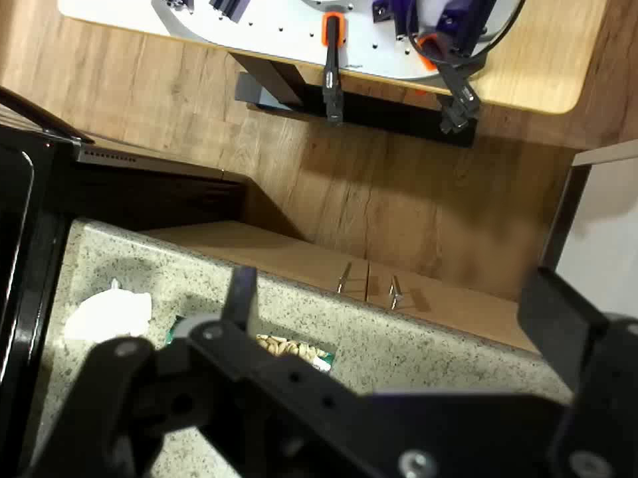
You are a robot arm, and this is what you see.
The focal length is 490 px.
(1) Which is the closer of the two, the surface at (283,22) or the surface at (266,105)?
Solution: the surface at (283,22)
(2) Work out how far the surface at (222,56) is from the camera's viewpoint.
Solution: 1.38 m
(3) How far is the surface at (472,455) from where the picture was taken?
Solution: 0.08 m
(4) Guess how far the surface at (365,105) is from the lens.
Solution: 1.29 m
